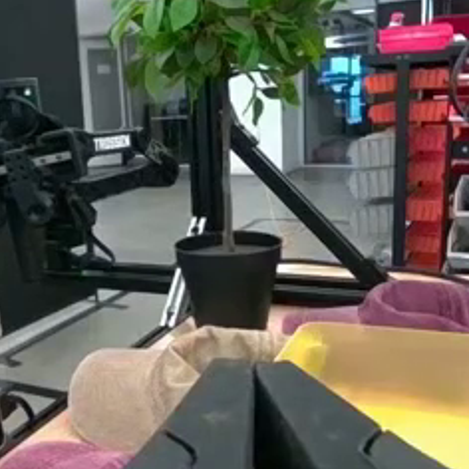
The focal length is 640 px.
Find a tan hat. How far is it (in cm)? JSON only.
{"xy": [132, 382], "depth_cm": 50.4}
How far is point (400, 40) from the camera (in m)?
2.43
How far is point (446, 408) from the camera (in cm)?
50.6
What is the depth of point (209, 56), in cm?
56.4
